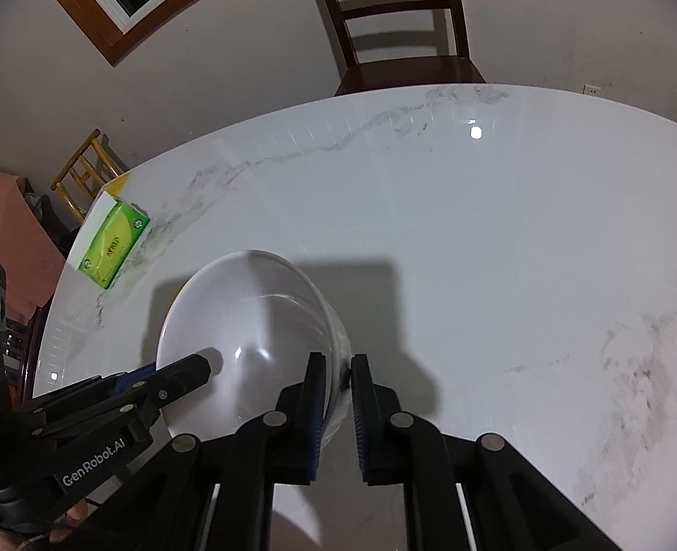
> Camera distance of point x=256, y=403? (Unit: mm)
Looks like 169 mm.
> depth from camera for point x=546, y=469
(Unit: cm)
Maybe 12.8 cm.
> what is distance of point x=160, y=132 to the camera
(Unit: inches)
The depth is 40.4 in.
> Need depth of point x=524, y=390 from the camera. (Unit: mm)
Maybe 159 mm.
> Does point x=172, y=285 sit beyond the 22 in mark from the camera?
no
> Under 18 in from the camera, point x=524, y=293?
yes
